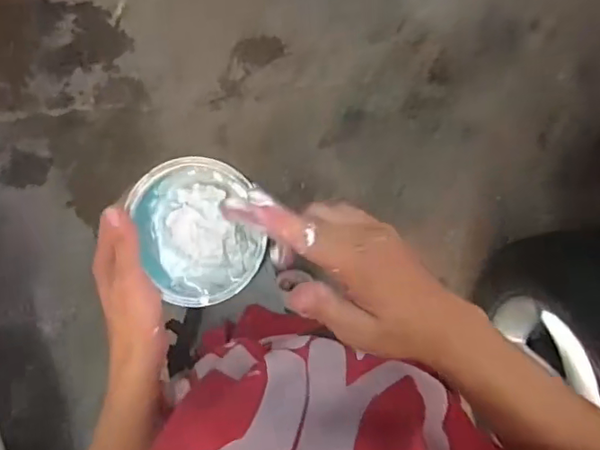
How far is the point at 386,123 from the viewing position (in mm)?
1461

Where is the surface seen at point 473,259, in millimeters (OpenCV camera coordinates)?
(429, 87, 1501)

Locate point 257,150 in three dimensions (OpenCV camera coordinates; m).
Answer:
(-0.116, -0.194, 1.430)

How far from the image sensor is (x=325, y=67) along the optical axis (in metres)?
1.39

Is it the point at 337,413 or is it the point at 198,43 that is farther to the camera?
the point at 198,43

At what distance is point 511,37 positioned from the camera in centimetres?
154.2

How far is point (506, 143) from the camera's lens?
1.53m

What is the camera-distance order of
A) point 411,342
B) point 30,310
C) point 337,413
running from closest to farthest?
1. point 411,342
2. point 337,413
3. point 30,310

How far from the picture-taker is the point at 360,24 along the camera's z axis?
4.524 ft

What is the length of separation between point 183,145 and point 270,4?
40.6 centimetres

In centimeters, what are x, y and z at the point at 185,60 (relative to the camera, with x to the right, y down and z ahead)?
(-29.5, -42.1, 137.5)

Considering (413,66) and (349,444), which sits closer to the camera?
(349,444)

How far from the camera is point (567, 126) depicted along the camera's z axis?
153.7cm

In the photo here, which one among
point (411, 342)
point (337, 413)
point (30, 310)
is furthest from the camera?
point (30, 310)

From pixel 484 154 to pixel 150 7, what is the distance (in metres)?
0.94

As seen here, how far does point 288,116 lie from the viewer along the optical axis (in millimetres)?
1412

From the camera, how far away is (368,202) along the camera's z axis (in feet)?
4.87

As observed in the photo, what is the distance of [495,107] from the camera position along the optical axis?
1492mm

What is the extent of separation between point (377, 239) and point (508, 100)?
130.9 centimetres

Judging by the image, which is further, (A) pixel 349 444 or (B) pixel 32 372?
(B) pixel 32 372

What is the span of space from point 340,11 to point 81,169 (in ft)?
2.49

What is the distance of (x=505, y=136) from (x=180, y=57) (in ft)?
2.82

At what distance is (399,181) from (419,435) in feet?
3.67
